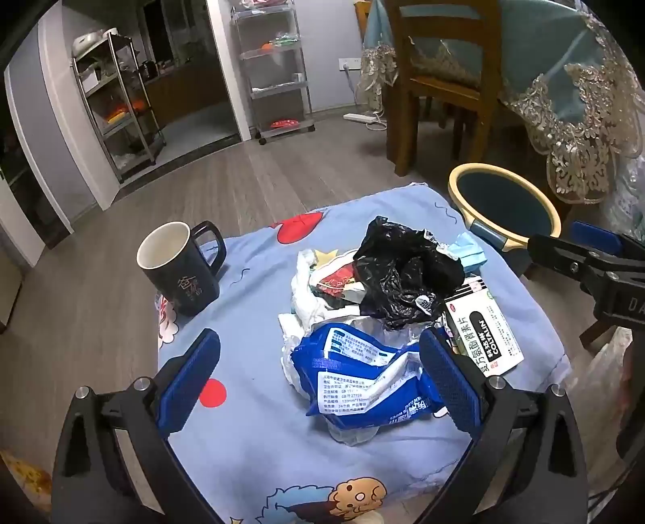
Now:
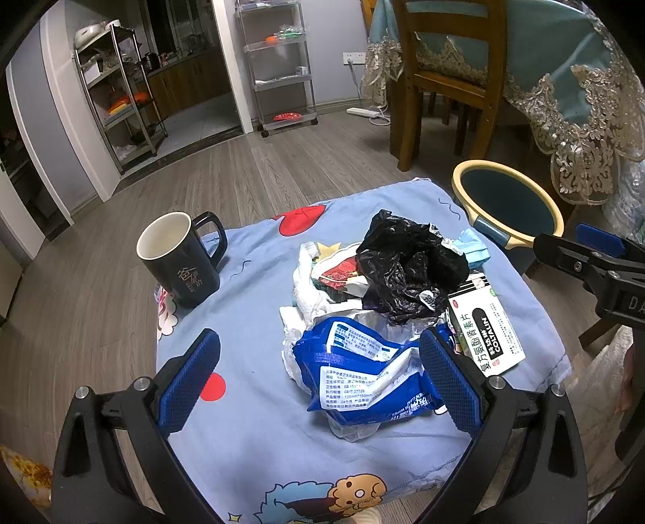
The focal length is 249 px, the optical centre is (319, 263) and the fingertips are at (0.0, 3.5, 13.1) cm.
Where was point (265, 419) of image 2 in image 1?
[264, 424]
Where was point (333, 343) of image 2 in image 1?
[330, 348]
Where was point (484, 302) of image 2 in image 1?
[482, 305]
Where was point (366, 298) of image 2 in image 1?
[363, 304]
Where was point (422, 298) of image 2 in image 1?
[418, 303]
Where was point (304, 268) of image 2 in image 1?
[302, 275]
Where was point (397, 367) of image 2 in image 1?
[394, 372]
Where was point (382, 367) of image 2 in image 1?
[379, 372]
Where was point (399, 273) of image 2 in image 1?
[395, 279]
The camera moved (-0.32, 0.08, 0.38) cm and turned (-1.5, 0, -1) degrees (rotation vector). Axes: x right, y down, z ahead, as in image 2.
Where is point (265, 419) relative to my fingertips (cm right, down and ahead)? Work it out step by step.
Same point in image 1: (264, 424)
Lens distortion: too large to triangulate
Depth ≈ 21.8 cm
Right of the camera ≈ -5.6 cm
Down from the camera ≈ 16.2 cm
From the fingertips = (right, down, depth) − fingertips = (-5.6, 16.2, 21.8) − (0.0, 3.5, 13.1) = (-5.6, 12.7, 8.7) cm
Would closing now pinch that exact spot? no
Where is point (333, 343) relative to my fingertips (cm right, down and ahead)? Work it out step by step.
Same point in image 1: (330, 348)
Lens distortion: small
Corrected for the turn = (330, 348) rotated by (1.5, 0, 1) degrees = (328, 341)
Shift in x = 328 − 333 = -5 px, too small to triangulate
Depth ≈ 18.0 cm
Right of the camera = (x − centre x) × depth / focal length = (333 − 319) × 18.0 / 249 = 1.0 cm
Down from the camera = (y − centre y) × depth / focal length = (343 − 263) × 18.0 / 249 = 5.8 cm
From the fingertips = (right, down, depth) − fingertips = (1.0, 5.8, 18.0) − (0.0, 3.5, 13.1) = (1.0, 2.3, 4.9) cm
Would closing now pinch that exact spot? no
